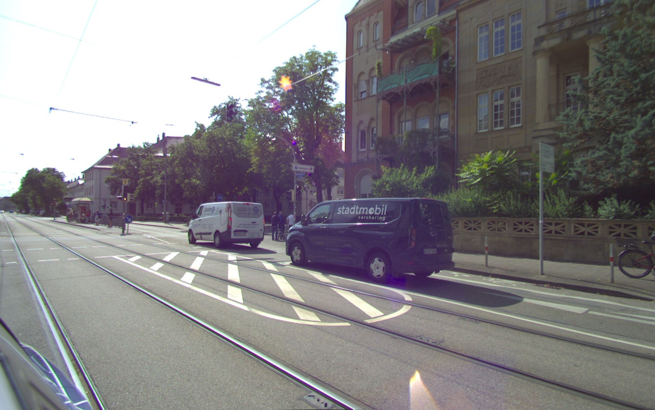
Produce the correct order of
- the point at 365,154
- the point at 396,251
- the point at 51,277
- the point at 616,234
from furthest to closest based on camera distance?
1. the point at 365,154
2. the point at 616,234
3. the point at 51,277
4. the point at 396,251

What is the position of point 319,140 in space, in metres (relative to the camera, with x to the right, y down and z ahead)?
(-0.29, -5.22, 28.87)

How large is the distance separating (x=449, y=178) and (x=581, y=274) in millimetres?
10304

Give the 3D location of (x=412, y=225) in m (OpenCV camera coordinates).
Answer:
(1.91, 0.44, 7.18)

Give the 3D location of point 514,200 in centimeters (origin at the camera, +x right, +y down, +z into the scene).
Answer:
(749, -14, 1329)

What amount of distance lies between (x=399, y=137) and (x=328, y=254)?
46.3 ft

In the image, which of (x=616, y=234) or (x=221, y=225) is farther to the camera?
(x=221, y=225)

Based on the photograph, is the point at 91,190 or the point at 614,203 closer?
the point at 614,203

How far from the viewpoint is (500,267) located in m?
10.6

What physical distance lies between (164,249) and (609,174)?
16.1 metres

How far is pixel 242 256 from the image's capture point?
12545 millimetres

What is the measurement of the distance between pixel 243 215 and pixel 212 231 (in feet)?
5.97

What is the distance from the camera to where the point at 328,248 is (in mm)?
8991

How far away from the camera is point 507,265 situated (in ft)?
35.3

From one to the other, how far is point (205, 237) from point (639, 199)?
16968mm

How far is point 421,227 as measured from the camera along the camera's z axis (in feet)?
23.3

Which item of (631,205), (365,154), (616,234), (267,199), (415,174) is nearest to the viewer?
(616,234)

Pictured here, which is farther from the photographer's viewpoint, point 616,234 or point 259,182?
point 259,182

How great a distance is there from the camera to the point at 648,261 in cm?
828

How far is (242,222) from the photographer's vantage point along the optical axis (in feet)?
46.0

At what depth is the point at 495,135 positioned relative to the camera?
1893 cm

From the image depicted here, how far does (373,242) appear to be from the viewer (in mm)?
7856

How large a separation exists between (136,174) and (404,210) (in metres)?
70.4
